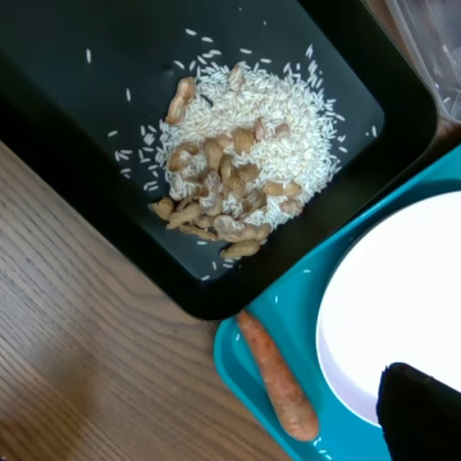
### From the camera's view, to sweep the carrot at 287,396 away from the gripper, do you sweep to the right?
yes

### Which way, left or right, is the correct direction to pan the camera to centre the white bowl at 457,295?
right

